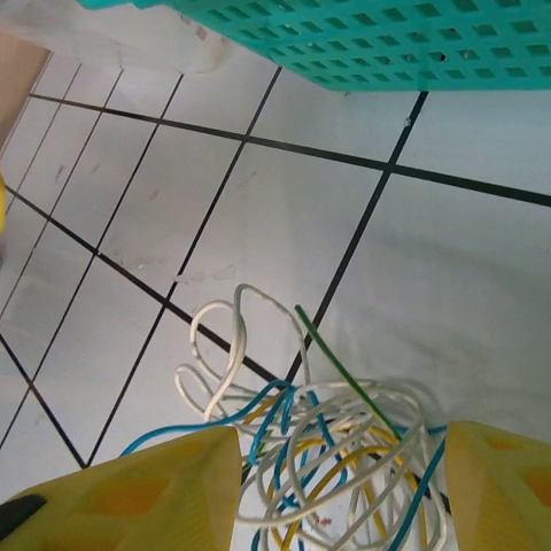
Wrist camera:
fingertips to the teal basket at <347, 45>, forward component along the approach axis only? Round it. 0.10 m
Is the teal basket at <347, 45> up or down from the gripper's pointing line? up
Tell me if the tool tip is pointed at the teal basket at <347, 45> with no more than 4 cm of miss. no
